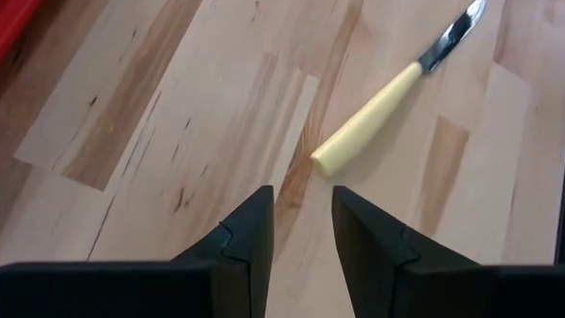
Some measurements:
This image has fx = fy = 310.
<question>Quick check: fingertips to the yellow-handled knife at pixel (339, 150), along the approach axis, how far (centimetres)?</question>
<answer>8.1 centimetres</answer>
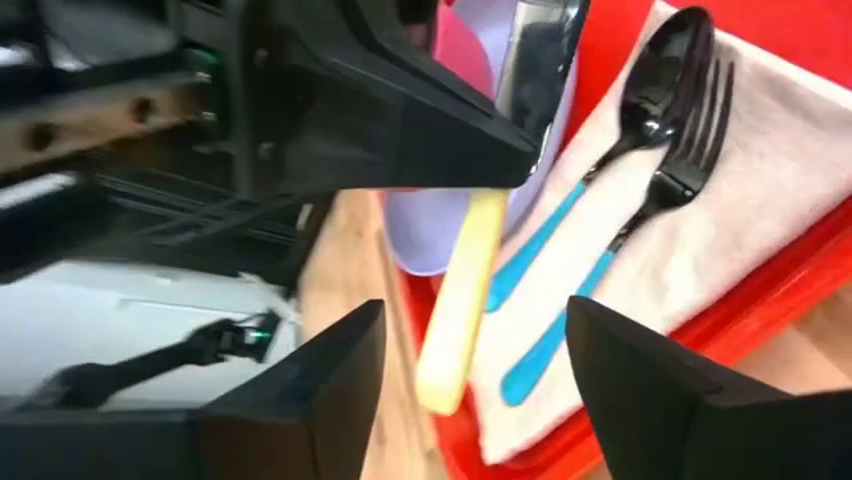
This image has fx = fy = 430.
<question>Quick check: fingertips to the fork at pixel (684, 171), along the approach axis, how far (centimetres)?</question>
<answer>9.9 centimetres</answer>
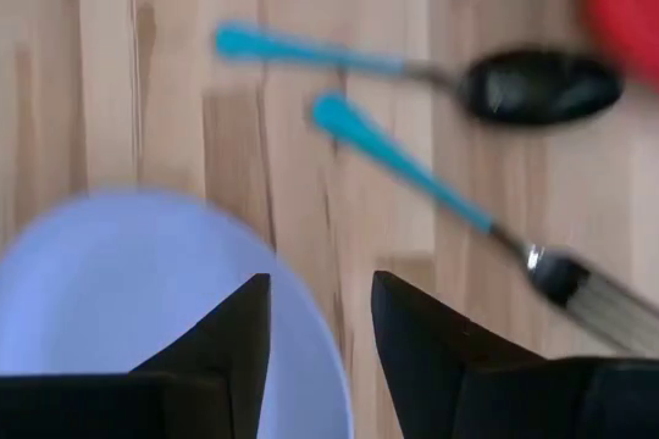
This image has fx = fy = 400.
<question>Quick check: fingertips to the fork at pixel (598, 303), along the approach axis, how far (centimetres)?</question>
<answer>6.7 centimetres</answer>
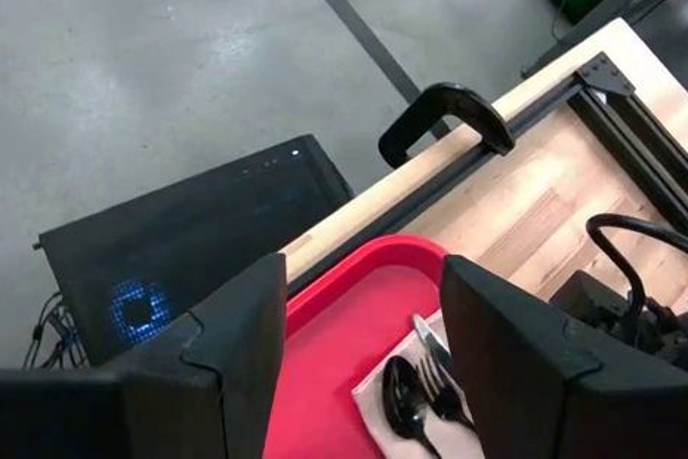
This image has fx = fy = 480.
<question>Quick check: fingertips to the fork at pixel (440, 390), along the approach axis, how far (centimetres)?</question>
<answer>20.7 centimetres</answer>
